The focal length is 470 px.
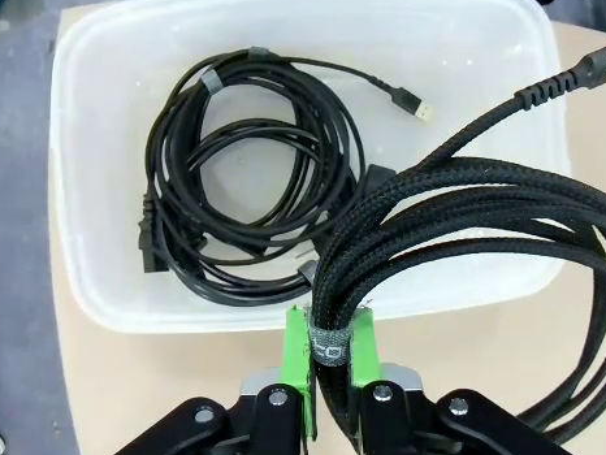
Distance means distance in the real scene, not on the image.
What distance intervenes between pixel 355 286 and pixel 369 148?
25.6cm

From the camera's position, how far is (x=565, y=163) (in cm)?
27.3

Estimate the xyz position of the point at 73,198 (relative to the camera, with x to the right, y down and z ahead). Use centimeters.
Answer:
(-14.8, -1.8, 27.9)

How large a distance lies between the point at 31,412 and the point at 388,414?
168.8 cm

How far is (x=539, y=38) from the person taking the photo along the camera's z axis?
0.268 m

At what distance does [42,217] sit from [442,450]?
1.440 metres

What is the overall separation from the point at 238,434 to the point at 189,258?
229 mm

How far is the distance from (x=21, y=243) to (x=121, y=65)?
4.016 feet

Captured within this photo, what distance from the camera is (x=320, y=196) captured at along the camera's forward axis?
0.322m

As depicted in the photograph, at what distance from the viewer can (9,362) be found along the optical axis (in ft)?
4.365

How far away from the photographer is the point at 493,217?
0.127 metres

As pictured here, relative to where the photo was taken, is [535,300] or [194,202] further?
[535,300]

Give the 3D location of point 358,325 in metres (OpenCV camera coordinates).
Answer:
(0.016, 0.029, 0.137)

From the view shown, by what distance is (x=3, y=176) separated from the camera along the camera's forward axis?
126.5 centimetres

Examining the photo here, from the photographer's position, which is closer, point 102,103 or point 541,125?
point 541,125

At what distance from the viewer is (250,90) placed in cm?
36.3

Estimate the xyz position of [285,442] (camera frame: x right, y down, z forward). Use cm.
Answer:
(-0.4, 4.5, 9.1)

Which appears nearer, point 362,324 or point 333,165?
point 362,324

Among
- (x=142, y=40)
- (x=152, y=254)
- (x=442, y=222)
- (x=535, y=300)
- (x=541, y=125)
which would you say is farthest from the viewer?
(x=535, y=300)

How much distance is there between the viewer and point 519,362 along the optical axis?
41.1 centimetres

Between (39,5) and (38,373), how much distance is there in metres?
1.178

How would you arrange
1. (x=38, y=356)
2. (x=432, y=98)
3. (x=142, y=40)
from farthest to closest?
(x=38, y=356), (x=432, y=98), (x=142, y=40)

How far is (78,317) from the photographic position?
0.402m
